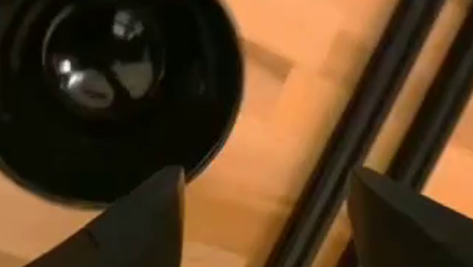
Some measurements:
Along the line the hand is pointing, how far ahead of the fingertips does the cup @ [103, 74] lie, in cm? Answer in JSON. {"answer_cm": 13.9}
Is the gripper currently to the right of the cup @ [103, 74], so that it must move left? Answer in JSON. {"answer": true}
